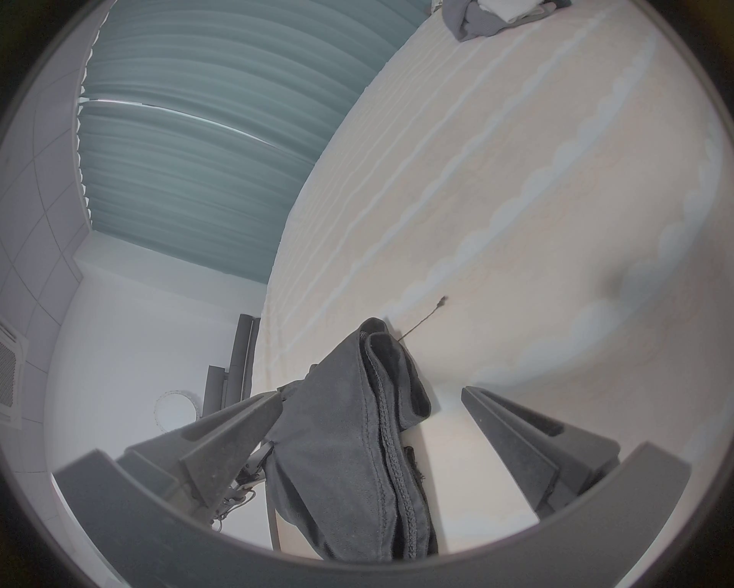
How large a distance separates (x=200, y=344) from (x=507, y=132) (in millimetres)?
2566

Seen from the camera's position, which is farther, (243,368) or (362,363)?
(243,368)

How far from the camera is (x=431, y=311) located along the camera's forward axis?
0.419ft

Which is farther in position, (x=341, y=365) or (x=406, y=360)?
(x=341, y=365)

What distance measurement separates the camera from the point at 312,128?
1.085 metres

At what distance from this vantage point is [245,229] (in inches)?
66.21

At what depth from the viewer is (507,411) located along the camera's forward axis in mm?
58

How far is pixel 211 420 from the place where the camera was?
0.052 metres

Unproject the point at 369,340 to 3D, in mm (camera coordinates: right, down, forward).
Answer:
(2, 34, 144)

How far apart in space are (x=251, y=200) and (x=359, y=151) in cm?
154.7

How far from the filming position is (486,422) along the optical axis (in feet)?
0.212

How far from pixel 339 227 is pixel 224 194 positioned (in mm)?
1709

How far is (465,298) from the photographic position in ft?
0.358

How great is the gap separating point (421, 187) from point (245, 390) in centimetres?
225.1

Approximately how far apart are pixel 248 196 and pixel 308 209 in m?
1.234

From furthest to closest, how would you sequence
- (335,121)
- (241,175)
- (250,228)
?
(250,228) → (241,175) → (335,121)

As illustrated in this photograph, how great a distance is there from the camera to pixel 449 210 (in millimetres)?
135

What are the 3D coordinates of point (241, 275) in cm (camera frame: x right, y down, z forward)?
(-153.6, -22.6, 218.8)

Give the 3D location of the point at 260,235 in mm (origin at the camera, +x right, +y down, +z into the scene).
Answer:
(-1053, -579, 1779)

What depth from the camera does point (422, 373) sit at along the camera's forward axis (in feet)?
0.390

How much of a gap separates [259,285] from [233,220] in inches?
36.80

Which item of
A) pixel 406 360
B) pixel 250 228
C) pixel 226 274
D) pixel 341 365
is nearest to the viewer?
pixel 406 360

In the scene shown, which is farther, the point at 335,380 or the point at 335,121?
the point at 335,121
